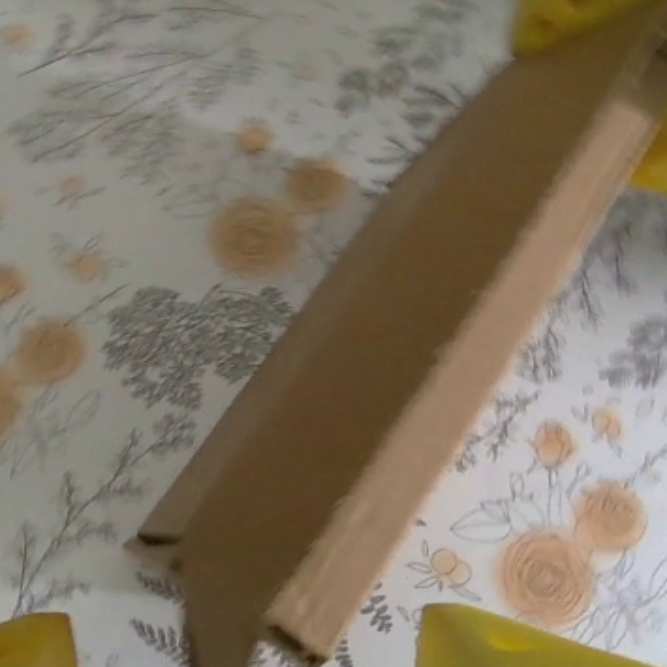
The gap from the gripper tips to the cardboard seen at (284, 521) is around 5.4 cm.
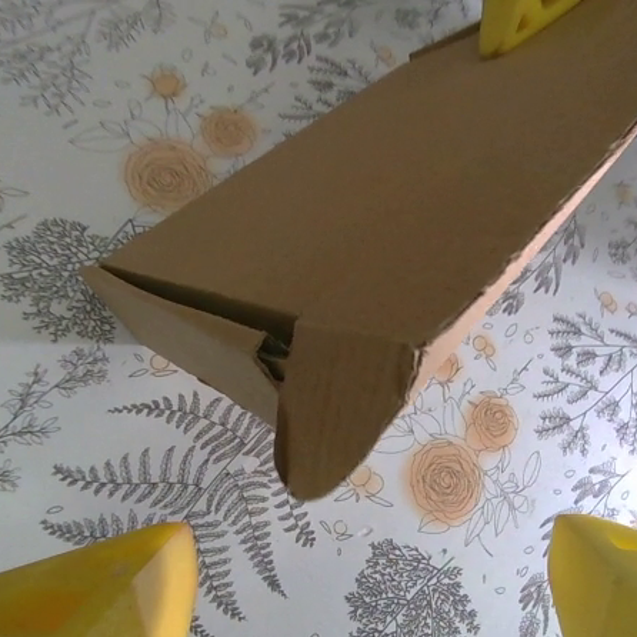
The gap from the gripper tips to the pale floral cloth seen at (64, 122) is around 25.2 cm.
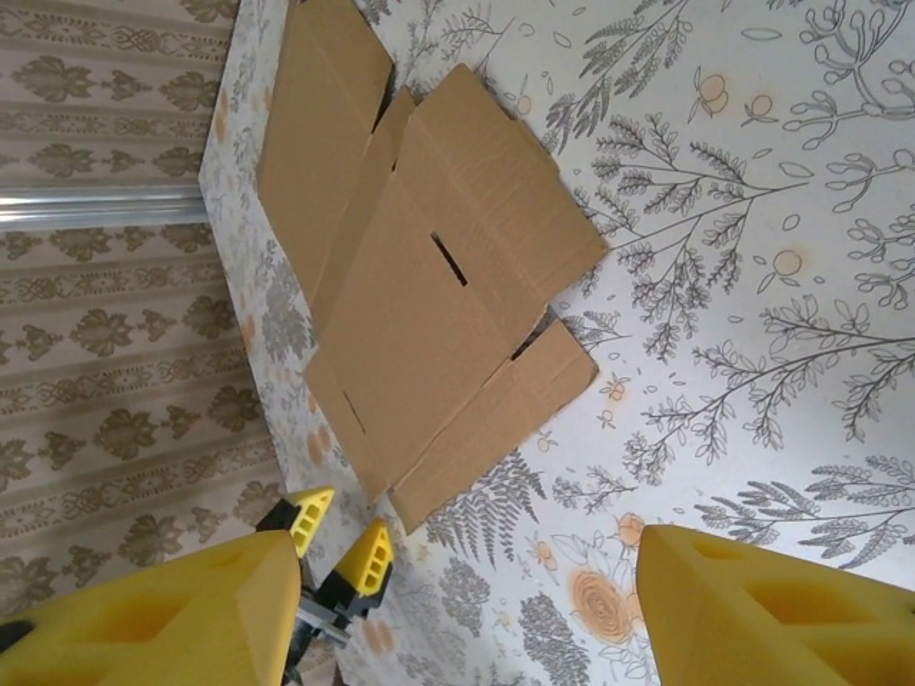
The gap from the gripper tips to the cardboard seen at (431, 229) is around 26.2 cm.
